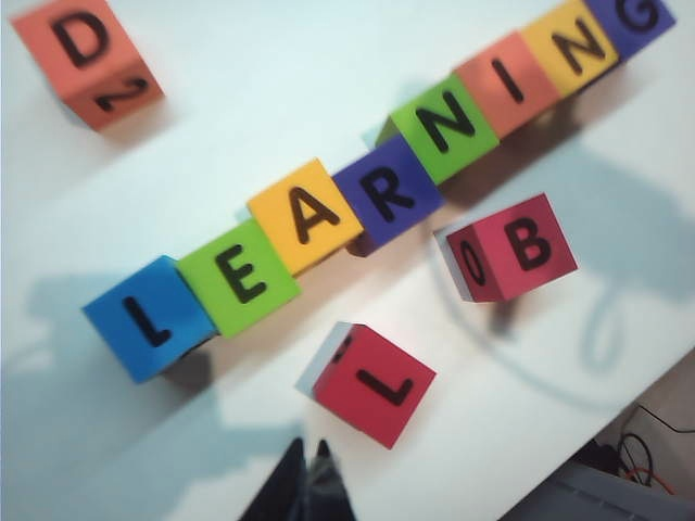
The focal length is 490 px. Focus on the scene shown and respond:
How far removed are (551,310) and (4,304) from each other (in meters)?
0.355

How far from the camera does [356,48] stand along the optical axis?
0.346 metres

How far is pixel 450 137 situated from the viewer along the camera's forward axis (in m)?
0.296

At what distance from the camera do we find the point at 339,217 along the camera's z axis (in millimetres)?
283

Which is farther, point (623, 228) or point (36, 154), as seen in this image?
point (623, 228)

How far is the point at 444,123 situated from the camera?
0.970ft

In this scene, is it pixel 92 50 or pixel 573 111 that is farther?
pixel 573 111

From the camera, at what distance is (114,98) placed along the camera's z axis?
296 millimetres

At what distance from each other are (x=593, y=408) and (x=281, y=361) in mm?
218

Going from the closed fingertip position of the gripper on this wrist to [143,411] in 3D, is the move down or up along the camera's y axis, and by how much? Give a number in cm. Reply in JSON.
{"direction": "down", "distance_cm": 5.5}

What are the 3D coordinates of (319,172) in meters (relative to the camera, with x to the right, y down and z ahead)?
(-0.021, -0.052, 0.284)

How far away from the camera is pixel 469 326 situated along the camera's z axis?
13.34 inches

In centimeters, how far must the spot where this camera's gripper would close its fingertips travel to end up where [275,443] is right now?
23.8

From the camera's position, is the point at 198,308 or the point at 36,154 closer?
the point at 198,308

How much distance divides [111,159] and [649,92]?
388mm

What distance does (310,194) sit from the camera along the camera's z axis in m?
0.282

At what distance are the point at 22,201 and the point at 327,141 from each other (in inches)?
7.70

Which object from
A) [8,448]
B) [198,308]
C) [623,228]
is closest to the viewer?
[198,308]

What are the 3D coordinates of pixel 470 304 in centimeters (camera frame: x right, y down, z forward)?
(7.9, 2.9, 34.1)

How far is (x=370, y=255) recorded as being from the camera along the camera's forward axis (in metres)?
0.335

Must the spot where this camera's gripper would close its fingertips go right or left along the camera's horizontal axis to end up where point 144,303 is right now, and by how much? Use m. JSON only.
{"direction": "left", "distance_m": 0.104}

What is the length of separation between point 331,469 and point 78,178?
0.299 meters

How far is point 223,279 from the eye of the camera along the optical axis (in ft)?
0.890

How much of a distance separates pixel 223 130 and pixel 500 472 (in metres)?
0.294

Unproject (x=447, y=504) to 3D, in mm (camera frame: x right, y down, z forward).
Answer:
(60, 159, 325)

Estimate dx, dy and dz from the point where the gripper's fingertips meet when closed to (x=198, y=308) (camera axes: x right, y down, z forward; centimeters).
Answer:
(-7.7, -1.2, 17.4)

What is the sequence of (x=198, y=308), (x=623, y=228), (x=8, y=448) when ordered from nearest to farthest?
(x=198, y=308), (x=8, y=448), (x=623, y=228)
